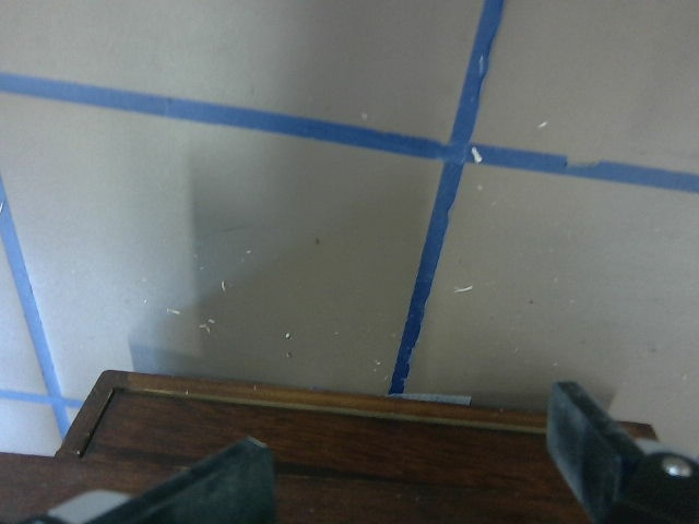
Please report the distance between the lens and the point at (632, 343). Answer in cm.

31.6

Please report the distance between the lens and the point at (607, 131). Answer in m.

0.245

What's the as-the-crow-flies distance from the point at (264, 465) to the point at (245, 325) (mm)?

160

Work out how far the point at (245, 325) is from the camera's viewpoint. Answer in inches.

12.7

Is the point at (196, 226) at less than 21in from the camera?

Yes.

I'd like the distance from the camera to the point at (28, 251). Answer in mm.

298

